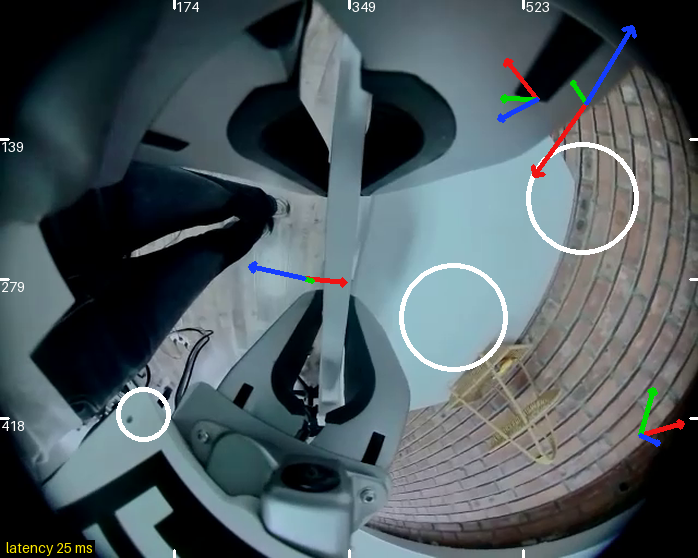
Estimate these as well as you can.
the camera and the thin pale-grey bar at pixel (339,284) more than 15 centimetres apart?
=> no
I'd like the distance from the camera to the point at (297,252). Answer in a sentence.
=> The range from the camera to the point at (297,252) is 91.0 centimetres.
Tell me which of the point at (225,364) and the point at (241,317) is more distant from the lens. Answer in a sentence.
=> Between the point at (241,317) and the point at (225,364), the one that lies farther from the camera is the point at (225,364).
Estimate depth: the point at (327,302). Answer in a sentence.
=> The z-distance from the camera to the point at (327,302) is 11.1 centimetres.
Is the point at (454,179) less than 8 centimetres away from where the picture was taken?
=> no
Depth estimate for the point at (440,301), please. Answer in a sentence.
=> The depth of the point at (440,301) is 24.1 centimetres.
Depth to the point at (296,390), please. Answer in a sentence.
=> The camera sees the point at (296,390) at a depth of 134.6 centimetres.
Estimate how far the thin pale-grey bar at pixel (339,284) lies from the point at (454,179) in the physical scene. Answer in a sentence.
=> A straight line from the point at (454,179) to the thin pale-grey bar at pixel (339,284) would be 20.0 centimetres long.
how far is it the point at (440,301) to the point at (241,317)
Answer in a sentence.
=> The estimated distance from the point at (241,317) to the point at (440,301) is 121.2 centimetres.
